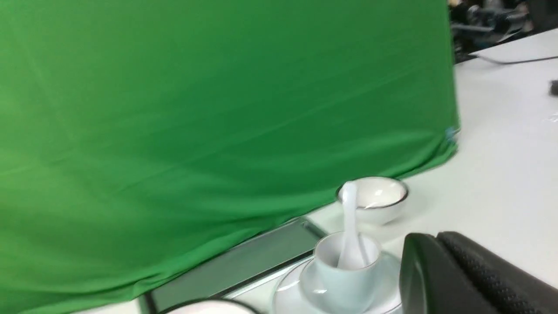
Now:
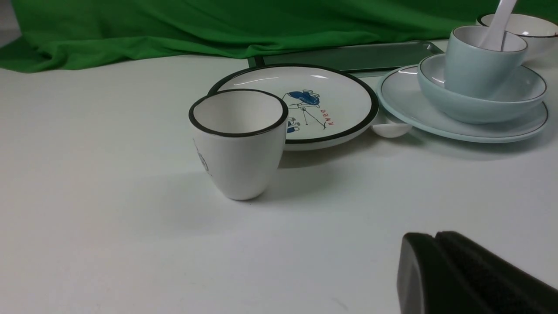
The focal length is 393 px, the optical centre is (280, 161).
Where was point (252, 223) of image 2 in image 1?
out of view
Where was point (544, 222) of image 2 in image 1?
out of view
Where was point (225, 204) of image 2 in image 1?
out of view
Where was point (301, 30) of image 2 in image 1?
[184, 249]
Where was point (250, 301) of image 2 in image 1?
out of view
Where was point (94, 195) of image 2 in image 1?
out of view
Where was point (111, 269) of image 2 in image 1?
out of view
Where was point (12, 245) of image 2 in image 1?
out of view
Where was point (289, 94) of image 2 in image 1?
out of view
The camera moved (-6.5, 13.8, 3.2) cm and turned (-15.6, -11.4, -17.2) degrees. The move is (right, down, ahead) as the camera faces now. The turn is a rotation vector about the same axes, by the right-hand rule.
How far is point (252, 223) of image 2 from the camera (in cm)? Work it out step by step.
Same point in image 1: out of view, so can't triangulate
Depth: about 32.7 cm
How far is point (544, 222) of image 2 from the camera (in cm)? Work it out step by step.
Same point in image 1: out of view, so can't triangulate
Depth: about 32.7 cm
